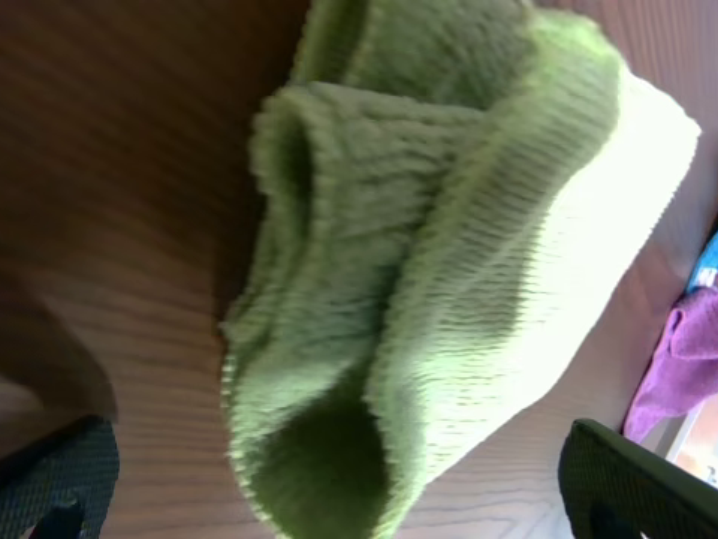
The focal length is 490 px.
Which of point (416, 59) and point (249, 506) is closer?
point (416, 59)

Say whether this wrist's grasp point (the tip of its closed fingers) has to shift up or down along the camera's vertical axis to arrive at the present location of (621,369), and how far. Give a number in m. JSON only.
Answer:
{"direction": "down", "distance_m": 0.055}

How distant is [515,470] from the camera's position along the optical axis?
329mm

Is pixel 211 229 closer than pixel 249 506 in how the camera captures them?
Yes

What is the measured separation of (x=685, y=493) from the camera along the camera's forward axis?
0.066 meters

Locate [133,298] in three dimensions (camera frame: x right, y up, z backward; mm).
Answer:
(-45, -6, -95)

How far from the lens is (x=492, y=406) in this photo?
0.128 meters

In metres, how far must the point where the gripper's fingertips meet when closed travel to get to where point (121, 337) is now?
0.047

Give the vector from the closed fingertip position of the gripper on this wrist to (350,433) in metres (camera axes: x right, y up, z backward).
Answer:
(0.004, 0.000, -0.004)

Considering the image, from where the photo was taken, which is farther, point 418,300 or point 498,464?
point 498,464

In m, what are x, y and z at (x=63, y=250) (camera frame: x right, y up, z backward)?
(-0.052, 0.003, -0.082)

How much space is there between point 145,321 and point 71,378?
0.057 ft

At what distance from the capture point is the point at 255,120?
100 mm

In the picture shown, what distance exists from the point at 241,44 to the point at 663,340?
543mm

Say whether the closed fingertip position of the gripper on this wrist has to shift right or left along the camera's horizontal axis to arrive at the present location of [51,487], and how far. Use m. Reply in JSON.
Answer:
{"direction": "left", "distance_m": 0.042}

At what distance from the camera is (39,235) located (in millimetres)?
79

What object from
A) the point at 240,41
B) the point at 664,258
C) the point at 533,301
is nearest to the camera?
the point at 240,41

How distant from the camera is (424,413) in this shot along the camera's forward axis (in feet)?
0.329

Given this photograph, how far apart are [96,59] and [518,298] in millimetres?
92

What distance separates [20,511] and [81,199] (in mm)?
49

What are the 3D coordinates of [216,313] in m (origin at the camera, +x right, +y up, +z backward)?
(-0.033, -0.010, -0.111)

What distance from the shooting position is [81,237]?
0.274ft

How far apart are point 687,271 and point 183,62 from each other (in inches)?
21.16

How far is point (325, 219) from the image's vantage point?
0.067 m

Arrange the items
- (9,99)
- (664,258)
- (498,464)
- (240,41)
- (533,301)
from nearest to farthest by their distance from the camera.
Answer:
(9,99)
(240,41)
(533,301)
(498,464)
(664,258)

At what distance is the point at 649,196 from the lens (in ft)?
0.463

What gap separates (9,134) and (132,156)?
0.019 m
